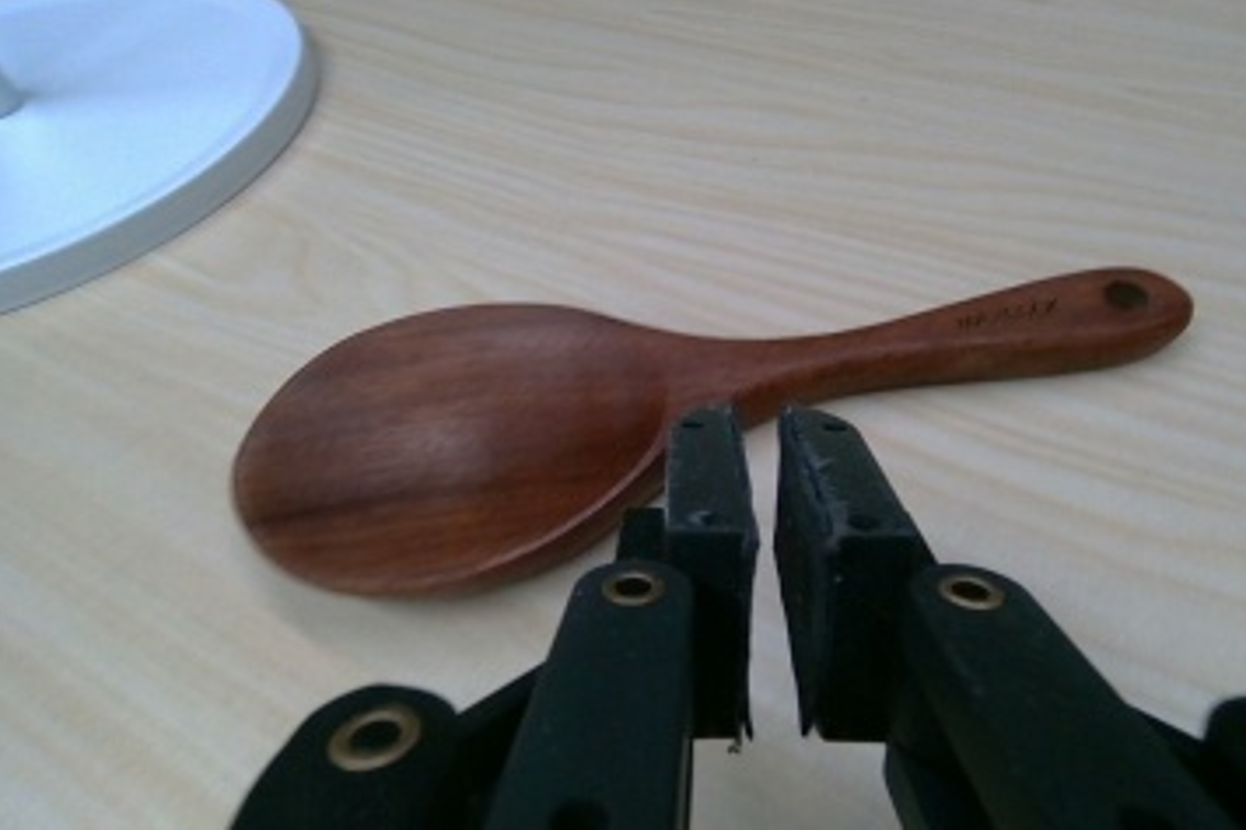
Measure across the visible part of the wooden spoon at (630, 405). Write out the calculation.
Actual size: about 21.0 cm
Edge pixels: (240, 503), (1157, 274)
Size in pixels = sqrt((1157 - 240)^2 + (503 - 274)^2) = 945 px
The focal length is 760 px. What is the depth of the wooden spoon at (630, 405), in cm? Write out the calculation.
Depth = focal length * actual size / size in pixels = 760 * 21.0 / 945 = 16.9 cm
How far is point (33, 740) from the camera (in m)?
0.139
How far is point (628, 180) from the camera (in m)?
0.236
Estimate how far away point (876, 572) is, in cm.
7.4
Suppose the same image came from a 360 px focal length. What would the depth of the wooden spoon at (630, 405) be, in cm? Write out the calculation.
Depth = focal length * actual size / size in pixels = 360 * 21.0 / 945 = 8.0 cm
